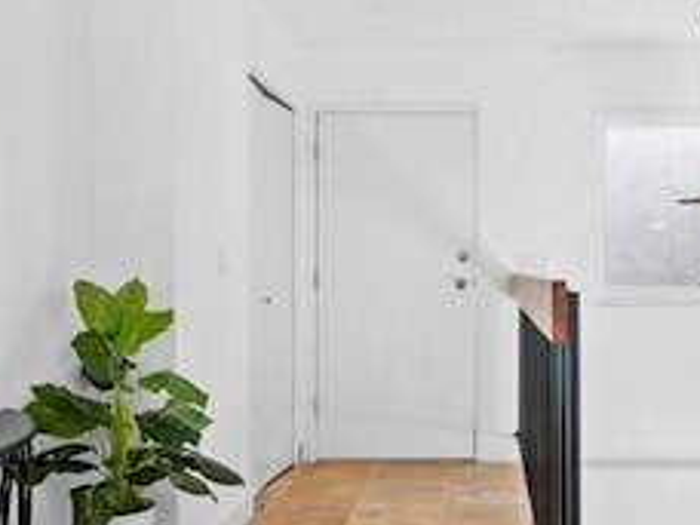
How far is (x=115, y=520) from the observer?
2986mm

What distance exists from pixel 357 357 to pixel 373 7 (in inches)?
74.6

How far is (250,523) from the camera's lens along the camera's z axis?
166 inches

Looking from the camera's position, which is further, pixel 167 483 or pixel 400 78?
pixel 400 78

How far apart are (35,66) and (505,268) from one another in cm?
302

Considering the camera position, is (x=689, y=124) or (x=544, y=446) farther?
(x=689, y=124)

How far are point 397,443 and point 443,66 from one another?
207 centimetres

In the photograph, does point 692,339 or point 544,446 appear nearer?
point 544,446

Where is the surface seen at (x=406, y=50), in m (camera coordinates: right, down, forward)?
(0.33, -1.15, 5.48)

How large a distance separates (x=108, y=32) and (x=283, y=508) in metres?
2.20

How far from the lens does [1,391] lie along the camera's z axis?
2809 millimetres

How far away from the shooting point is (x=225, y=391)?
3.92 meters

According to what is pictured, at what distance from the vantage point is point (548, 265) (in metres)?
5.40

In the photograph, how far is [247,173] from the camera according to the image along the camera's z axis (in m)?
4.28

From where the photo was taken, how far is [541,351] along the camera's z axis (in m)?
3.11

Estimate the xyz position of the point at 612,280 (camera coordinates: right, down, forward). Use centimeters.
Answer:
(146, 10, 540)

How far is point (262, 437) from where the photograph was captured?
15.7ft

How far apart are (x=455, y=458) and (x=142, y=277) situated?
103 inches

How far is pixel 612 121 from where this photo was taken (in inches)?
213

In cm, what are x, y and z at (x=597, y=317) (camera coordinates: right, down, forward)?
(136, 30, 537)

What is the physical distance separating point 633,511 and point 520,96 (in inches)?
91.3
